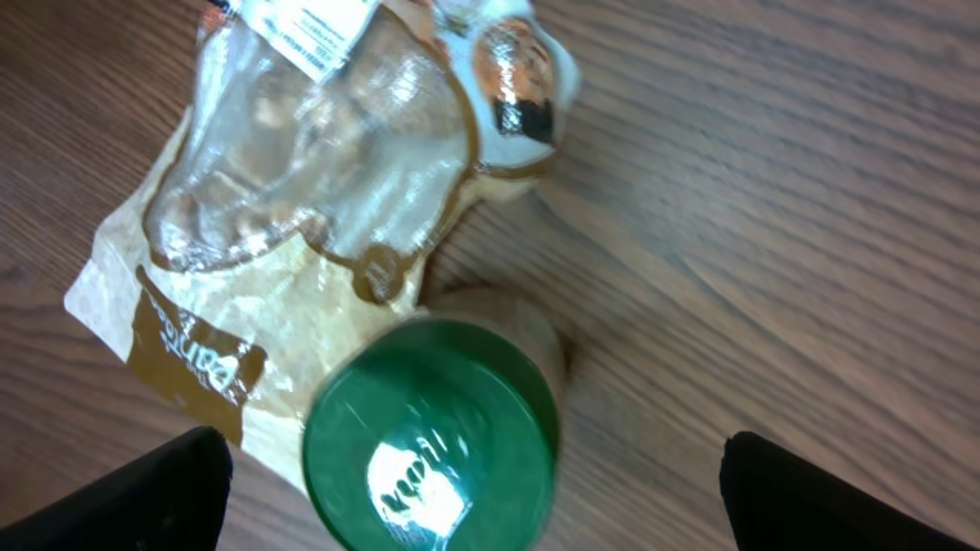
Measure the sideways offset of the green lid at x=431, y=438 from the jaws. [cm] Return JSON. Positive means left.
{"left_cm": 1.3}
Going 1 cm along the direction the fingers point: short of the green lid at x=431, y=438 still? Return JSON.
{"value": true}
